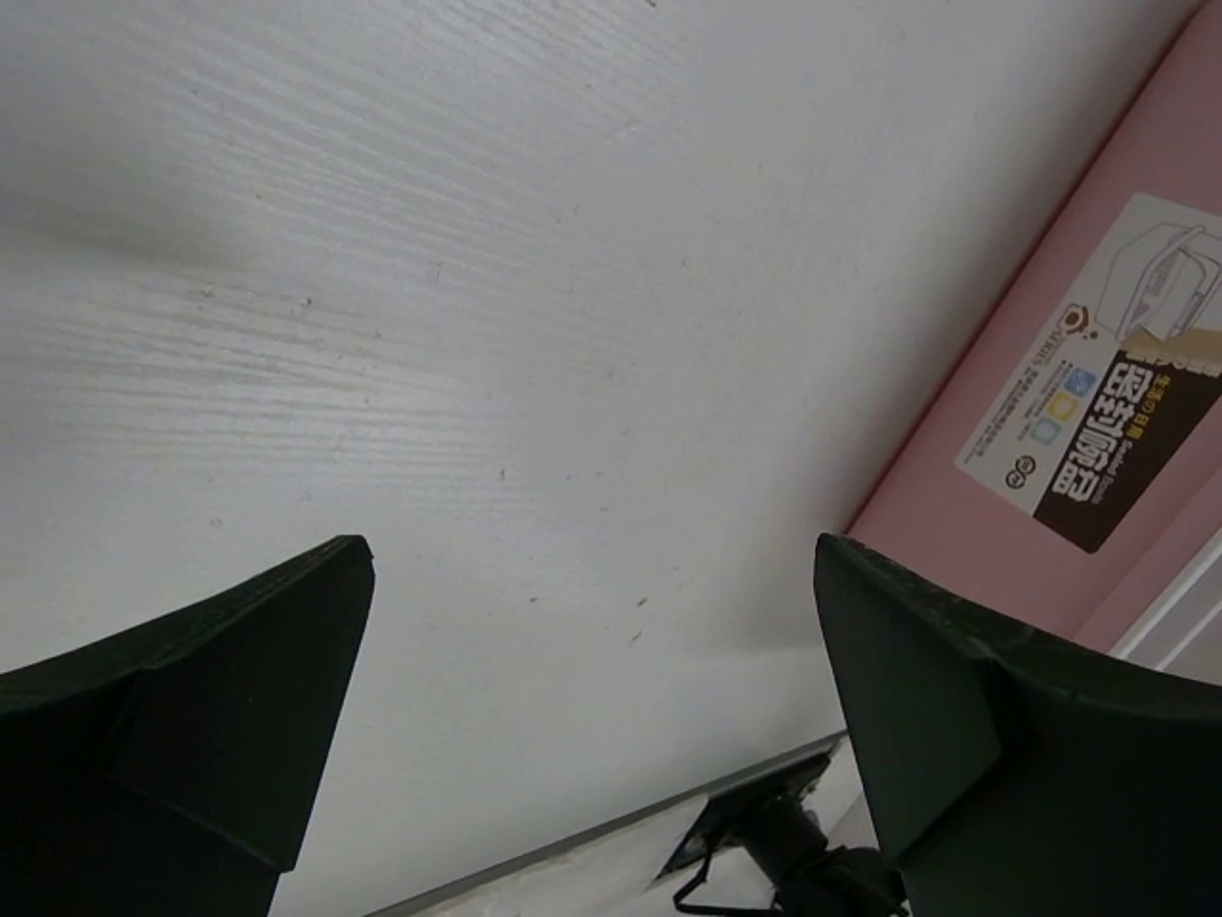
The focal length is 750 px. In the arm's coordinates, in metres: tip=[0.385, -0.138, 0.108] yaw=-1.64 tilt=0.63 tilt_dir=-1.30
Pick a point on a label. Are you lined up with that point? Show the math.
Label: at (1117, 409)
Spot straight below the gripper: (407, 355)
Offset right in the picture ~ 0.289 m
Offset up in the picture ~ -0.088 m
Picture right, in the arm's axes = (cos(yaw), sin(yaw)) = (cos(-1.64), sin(-1.64)) = (-0.069, -0.998)
Picture up, in the arm's axes = (-sin(yaw), cos(yaw)) = (0.998, -0.069)
Move = offset right * picture right + offset up * picture up = 0.289 * (-0.069, -0.998) + (-0.088) * (0.998, -0.069) = (-0.108, -0.282) m
Target = tip + move = (0.385, -0.138) + (-0.108, -0.282) = (0.277, -0.420) m
Distance to move = sqrt((-0.108)**2 + (-0.282)**2) = 0.302 m
Lined up (within 0.02 m)? 0.302 >= 0.02, so no
